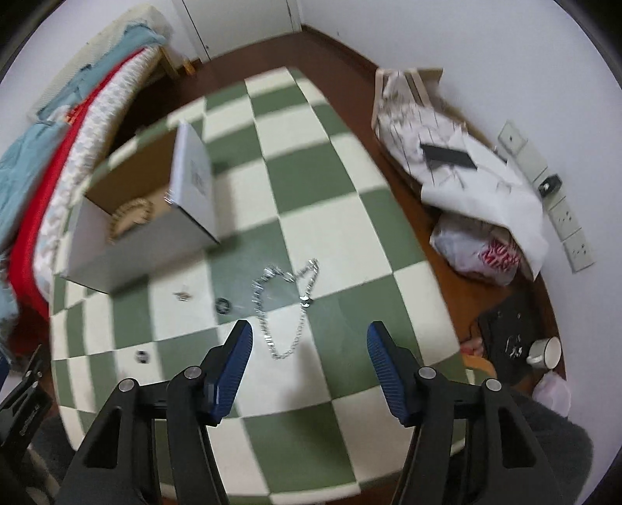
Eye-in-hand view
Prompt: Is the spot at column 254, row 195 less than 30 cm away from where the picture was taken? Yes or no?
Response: yes

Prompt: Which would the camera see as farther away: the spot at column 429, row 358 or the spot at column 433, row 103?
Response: spot at column 433, row 103

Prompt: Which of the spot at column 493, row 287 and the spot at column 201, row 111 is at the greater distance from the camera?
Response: spot at column 493, row 287

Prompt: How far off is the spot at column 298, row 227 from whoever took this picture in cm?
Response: 20.5

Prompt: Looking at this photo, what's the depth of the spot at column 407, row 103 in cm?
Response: 54.7

